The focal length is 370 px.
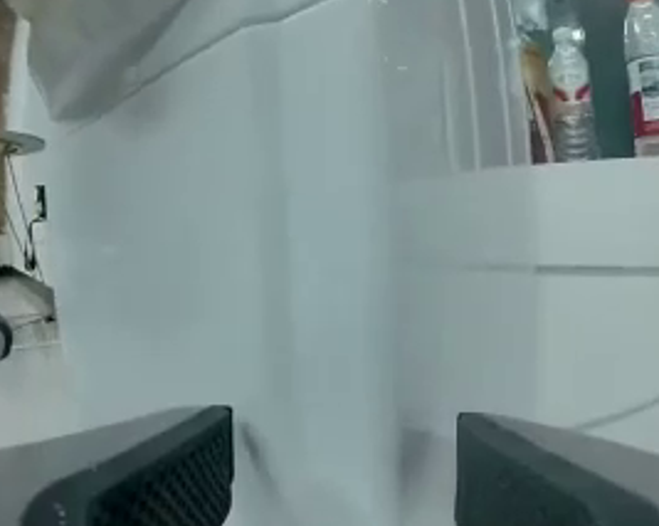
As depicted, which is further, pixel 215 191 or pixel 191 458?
pixel 215 191

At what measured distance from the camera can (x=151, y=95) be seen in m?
0.13

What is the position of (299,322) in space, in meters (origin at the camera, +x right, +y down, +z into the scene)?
(-0.008, 0.017, 0.104)

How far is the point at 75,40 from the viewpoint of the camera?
0.14 meters

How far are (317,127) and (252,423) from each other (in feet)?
0.28

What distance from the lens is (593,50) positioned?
16.66 inches

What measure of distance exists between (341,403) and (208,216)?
0.226 ft

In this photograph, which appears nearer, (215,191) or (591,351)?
(215,191)

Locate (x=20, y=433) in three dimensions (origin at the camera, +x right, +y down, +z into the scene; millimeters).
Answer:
(-535, 305, 524)

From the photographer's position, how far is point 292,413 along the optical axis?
0.328 feet

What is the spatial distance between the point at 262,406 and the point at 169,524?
4.2 centimetres

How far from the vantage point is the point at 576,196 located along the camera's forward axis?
288mm

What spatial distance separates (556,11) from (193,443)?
78.2 cm

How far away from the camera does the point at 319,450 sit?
9.7 centimetres

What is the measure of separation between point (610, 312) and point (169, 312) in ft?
1.10

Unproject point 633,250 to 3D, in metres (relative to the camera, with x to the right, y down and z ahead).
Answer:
(0.254, -0.006, 0.261)

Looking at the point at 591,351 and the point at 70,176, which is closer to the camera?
the point at 70,176

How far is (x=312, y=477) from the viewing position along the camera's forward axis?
0.10 m

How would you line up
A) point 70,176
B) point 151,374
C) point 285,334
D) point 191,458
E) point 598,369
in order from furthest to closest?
point 598,369 → point 70,176 → point 151,374 → point 285,334 → point 191,458

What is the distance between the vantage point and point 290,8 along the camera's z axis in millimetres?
86

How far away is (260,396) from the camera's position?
4.14 inches

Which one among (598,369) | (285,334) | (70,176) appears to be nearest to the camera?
(285,334)

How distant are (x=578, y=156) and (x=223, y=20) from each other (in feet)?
1.72
